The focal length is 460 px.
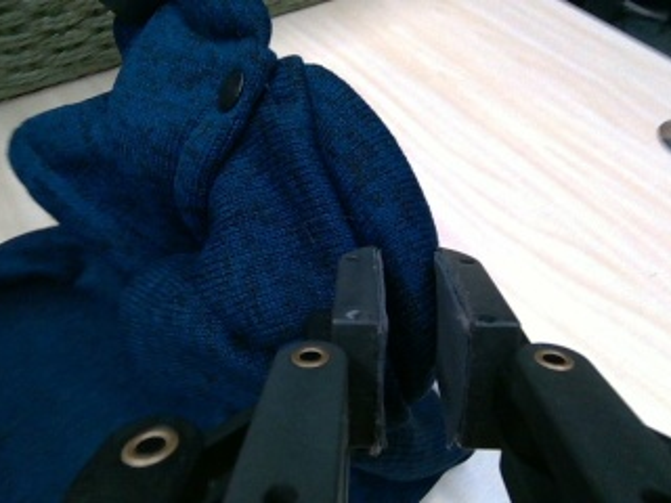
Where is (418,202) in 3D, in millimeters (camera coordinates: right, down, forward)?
(19, -11, 101)

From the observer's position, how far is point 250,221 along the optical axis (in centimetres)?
9.9

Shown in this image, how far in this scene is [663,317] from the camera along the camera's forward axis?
0.23 meters

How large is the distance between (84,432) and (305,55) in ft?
0.92

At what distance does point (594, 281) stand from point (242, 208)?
0.21m

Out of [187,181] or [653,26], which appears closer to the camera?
[187,181]

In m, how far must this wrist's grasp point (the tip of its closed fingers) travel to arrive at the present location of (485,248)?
0.15

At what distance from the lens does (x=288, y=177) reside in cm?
10.0

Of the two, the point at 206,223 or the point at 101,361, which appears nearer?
the point at 206,223

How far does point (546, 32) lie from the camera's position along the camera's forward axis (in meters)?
0.37

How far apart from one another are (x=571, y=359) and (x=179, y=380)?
0.285ft

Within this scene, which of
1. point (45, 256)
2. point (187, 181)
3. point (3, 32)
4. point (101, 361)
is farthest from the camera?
point (3, 32)

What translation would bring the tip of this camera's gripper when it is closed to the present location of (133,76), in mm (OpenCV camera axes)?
(-68, -55, 10)

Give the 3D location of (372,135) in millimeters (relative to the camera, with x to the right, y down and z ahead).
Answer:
(8, -26, 100)

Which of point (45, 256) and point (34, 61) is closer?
point (45, 256)

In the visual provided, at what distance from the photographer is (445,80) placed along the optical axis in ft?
1.09

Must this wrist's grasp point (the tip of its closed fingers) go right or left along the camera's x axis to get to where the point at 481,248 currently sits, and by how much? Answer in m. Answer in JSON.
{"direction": "right", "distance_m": 0.066}

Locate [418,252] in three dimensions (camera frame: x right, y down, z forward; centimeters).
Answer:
(1.8, 0.0, 9.8)

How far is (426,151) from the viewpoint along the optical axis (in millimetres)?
289

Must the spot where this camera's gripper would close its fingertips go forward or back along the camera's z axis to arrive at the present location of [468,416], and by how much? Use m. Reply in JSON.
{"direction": "back", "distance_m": 0.038}

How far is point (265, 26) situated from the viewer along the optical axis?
0.12 meters

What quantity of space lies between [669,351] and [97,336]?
0.884ft

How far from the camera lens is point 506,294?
0.760 feet

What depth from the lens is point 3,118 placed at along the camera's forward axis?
29.8 centimetres

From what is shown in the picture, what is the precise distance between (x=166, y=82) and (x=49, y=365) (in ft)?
0.46

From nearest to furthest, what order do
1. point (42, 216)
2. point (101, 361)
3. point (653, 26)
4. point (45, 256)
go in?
point (101, 361), point (45, 256), point (42, 216), point (653, 26)
